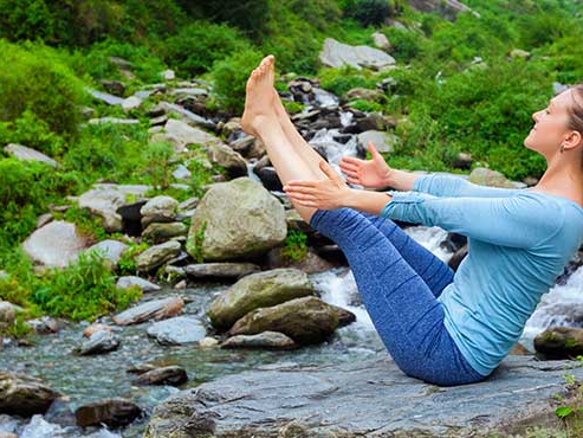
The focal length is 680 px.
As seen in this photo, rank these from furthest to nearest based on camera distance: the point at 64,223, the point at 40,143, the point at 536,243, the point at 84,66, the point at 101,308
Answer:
the point at 84,66 → the point at 40,143 → the point at 64,223 → the point at 101,308 → the point at 536,243

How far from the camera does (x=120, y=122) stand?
15301 millimetres

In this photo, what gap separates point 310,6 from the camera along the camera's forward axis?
35520 millimetres

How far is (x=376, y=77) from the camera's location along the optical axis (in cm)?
2629

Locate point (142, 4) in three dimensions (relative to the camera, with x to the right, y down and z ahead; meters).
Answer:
(-5.59, -8.05, 25.46)

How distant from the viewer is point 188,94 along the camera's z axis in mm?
19678

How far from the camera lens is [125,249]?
10215 millimetres

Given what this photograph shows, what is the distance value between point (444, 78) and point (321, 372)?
20.7 m

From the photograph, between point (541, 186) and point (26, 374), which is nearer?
point (541, 186)

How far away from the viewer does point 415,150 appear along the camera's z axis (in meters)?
15.8

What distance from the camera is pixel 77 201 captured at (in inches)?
436

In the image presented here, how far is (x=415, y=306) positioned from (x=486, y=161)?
1319cm

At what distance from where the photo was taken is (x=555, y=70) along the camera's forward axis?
27.4 meters

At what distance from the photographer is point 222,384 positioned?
326 cm

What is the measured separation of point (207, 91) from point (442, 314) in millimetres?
17988

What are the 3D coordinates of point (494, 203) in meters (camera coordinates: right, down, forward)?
(0.82, -0.06, 2.71)

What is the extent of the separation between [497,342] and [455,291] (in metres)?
0.30

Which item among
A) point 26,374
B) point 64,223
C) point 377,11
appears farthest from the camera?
point 377,11

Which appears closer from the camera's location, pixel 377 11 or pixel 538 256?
pixel 538 256

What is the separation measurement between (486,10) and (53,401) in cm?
5186

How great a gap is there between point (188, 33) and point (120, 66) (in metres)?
4.65

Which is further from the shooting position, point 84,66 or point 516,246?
point 84,66

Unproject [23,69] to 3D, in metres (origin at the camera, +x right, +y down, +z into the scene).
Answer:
(-5.27, -2.93, 13.36)
